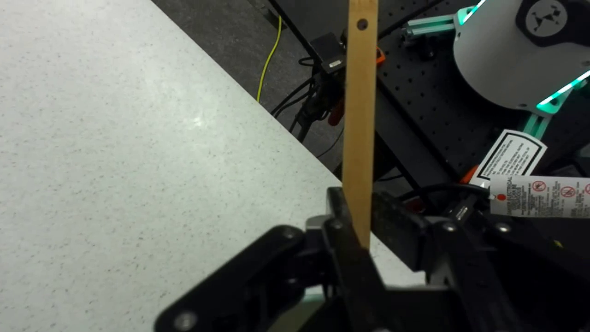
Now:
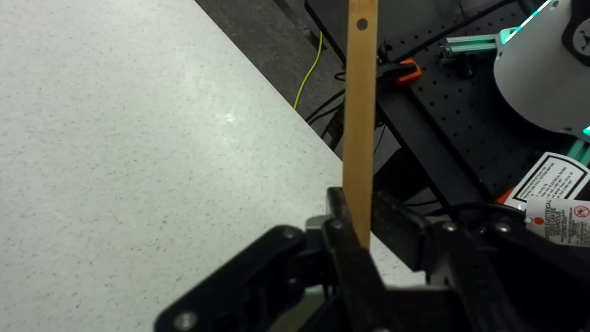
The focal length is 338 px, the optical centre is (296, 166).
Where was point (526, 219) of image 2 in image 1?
[490, 196]
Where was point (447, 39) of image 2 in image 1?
[408, 22]
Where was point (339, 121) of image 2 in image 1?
[308, 112]
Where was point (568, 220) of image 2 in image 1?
[527, 194]
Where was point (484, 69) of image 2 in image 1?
[444, 50]
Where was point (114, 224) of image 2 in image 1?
[87, 246]
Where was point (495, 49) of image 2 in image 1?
[453, 29]
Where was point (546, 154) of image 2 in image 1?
[505, 131]
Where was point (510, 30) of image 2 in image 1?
[467, 10]
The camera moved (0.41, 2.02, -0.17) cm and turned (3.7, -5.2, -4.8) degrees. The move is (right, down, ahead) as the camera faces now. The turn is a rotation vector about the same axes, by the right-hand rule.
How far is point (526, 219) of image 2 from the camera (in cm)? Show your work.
Match in image 1: (490, 196)
Lens distortion: small
Corrected for the turn = (490, 196) rotated by (-3.7, 5.2, 4.8) degrees = (531, 239)
Disparity in y = 239 − 219 = 20 px
Pixels from centre = 239 − 166 = 73 px
Depth = (focal length × move down − pixels from centre × move ahead) ÷ disparity = (338 × 2.02 − 73 × (-0.17)) ÷ 20 = (682.76 − (-12.41)) ÷ 20 = 695.17 ÷ 20 = 34.8 cm
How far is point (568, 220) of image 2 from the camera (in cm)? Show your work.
Match in image 1: (527, 194)
Lens distortion: small
Corrected for the turn = (527, 194) rotated by (-3.7, 5.2, 4.8) degrees = (573, 241)
Disparity in y = 241 − 220 = 21 px
Pixels from centre = 241 − 166 = 75 px
Depth = (focal length × move down − pixels from centre × move ahead) ÷ disparity = (338 × 2.02 − 75 × (-0.17)) ÷ 21 = (682.76 − (-12.75)) ÷ 21 = 695.51 ÷ 21 = 33.1 cm
